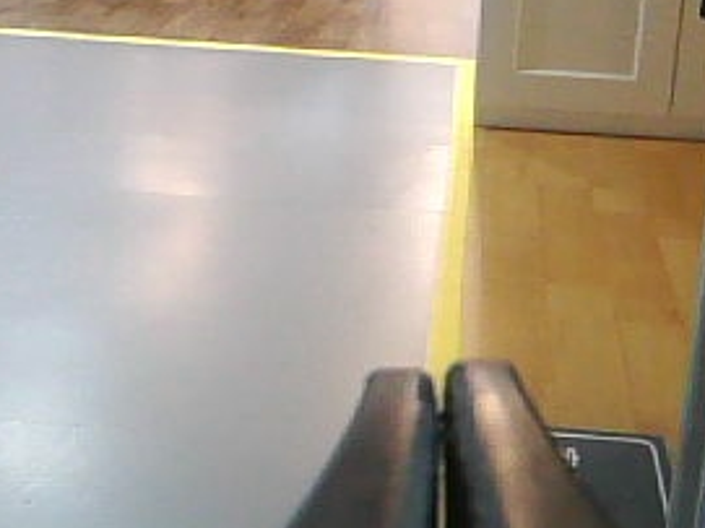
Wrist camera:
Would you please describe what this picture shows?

A dark two-fingered gripper points over a smooth grey surface edged in yellow, with wood-look flooring and a beige panelled cabinet beyond it.

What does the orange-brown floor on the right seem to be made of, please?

Wood or wood-look laminate.

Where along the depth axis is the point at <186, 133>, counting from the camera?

3.02 metres.

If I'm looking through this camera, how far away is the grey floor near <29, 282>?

2.33 metres.

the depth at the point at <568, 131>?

3.16 metres.

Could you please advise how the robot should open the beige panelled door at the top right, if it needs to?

Grip its edge and pull gently.

